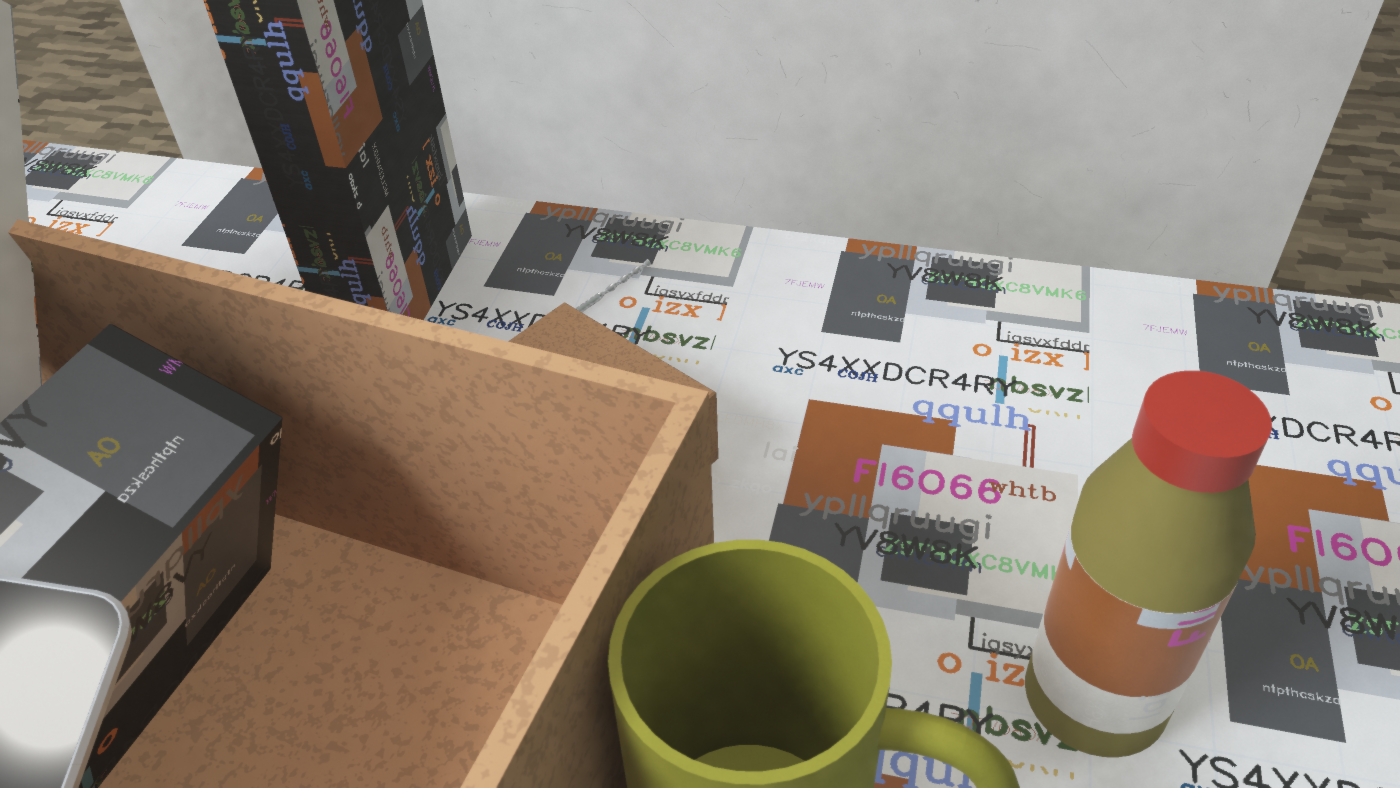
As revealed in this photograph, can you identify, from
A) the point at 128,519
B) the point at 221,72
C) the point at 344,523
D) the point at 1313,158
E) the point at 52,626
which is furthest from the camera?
the point at 221,72

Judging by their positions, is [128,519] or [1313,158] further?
[1313,158]

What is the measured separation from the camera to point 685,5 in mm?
780

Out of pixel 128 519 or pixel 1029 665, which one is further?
pixel 1029 665

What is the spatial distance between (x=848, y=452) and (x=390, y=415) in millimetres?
182

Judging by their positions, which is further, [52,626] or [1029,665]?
[1029,665]

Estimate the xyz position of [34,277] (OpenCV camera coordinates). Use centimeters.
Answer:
(-22.3, -3.9, 38.9)

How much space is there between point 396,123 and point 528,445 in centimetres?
18.8

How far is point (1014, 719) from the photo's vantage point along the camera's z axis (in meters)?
0.37

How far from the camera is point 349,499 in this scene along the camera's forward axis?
1.353 feet

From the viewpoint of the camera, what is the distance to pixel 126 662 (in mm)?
330

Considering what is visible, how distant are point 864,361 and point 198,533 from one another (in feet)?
0.90

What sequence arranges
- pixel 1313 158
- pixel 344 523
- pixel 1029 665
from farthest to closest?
pixel 1313 158 → pixel 344 523 → pixel 1029 665

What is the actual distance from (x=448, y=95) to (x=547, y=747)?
70.6 cm

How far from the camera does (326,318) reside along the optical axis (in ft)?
1.13

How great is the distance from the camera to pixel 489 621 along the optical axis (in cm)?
40.4

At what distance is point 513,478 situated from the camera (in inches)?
14.37

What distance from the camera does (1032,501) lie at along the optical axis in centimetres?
43.8

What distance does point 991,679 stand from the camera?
15.15 inches

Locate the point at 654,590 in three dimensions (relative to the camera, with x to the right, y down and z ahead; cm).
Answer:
(-1.1, 4.9, 29.0)

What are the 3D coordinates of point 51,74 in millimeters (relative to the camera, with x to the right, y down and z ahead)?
(-1276, -629, 2290)

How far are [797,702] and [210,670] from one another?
0.659ft

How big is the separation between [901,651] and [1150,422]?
14.1cm
